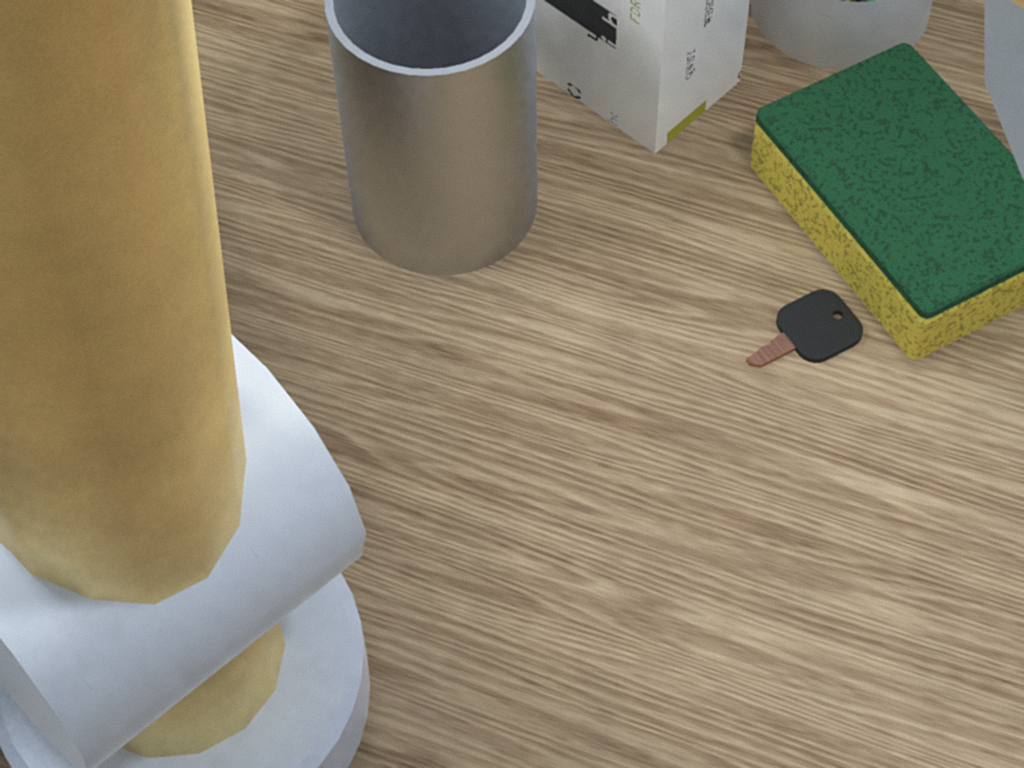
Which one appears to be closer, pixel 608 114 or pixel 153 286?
pixel 153 286

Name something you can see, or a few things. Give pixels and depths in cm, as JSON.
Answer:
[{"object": "sponge", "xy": [900, 195], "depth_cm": 72.6}]

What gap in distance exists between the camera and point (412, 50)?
745mm

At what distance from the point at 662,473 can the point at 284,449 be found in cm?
20.6

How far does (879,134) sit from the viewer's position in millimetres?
743

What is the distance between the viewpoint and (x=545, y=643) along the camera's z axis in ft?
2.180

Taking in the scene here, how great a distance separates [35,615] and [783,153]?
36.3 centimetres

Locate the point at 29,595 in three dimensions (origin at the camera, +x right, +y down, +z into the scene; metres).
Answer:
(-0.125, 0.055, 0.503)

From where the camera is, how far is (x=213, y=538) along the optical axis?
1.676ft

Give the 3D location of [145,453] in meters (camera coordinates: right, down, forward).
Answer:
(-0.084, 0.016, 0.444)

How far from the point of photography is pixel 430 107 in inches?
26.35

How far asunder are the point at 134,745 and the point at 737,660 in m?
0.203

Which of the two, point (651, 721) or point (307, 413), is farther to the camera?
point (307, 413)

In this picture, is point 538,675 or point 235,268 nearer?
point 538,675

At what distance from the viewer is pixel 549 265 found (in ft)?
2.470

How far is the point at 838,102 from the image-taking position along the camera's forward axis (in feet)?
2.467

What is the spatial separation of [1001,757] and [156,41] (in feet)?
1.373

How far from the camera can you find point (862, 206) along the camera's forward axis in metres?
0.724
